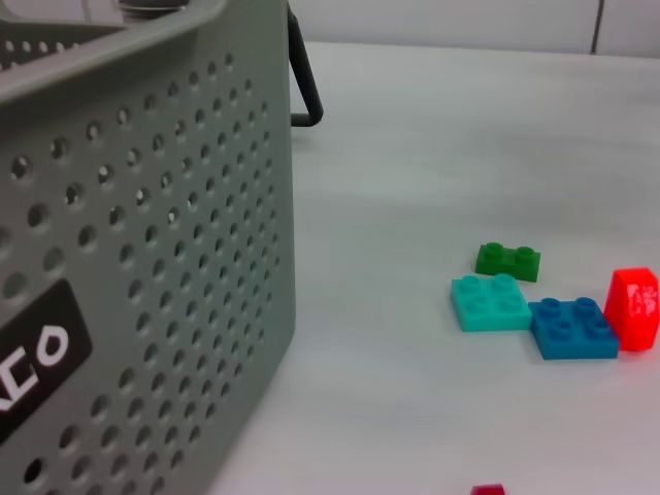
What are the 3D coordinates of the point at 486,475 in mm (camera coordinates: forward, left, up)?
(228, -59, -81)

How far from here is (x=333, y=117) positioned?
571 millimetres

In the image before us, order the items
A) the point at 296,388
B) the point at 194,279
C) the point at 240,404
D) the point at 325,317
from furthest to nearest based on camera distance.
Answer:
the point at 325,317
the point at 296,388
the point at 240,404
the point at 194,279

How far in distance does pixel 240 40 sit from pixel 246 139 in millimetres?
30

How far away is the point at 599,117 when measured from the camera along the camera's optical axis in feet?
1.777

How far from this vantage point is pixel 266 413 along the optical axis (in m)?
0.259

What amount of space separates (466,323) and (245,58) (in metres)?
0.166

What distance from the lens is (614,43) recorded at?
0.726m

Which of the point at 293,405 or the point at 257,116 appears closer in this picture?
the point at 257,116

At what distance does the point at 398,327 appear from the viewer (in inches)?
11.98

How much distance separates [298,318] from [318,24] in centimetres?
61.9

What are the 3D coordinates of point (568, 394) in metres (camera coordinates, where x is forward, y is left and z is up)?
(0.261, -0.101, -0.059)

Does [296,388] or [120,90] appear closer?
[120,90]

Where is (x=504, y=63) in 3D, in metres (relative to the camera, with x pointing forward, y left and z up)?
(0.700, -0.200, 0.209)

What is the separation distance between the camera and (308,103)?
0.482 meters

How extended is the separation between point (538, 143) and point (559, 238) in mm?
152

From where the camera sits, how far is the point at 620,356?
0.279m

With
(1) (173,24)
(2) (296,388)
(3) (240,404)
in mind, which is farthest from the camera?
(2) (296,388)

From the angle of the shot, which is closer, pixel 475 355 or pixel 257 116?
pixel 257 116

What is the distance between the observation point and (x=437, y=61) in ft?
2.361

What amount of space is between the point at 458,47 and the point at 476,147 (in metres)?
0.328

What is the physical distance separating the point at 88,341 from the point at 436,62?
64.5 centimetres

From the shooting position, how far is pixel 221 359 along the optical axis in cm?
20.6
